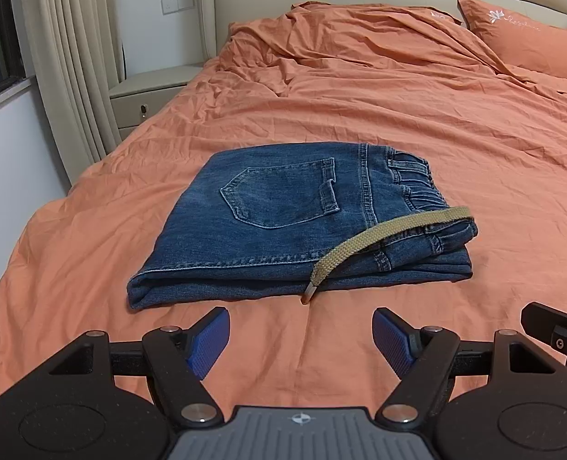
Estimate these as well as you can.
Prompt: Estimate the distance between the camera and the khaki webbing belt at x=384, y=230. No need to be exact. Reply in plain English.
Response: That's 12 inches.

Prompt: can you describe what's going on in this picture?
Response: a pair of folded blue jeans with a khaki strap lies on a bed with a wrinkled orange cover. a black gripper with blue pads reaches in from the bottom, and there's a curtain and a small cabinet in the back left corner.

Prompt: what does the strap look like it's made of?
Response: woven fabric webbing

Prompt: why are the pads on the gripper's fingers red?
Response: the pads on the gripper's fingers are actually blue, not red.

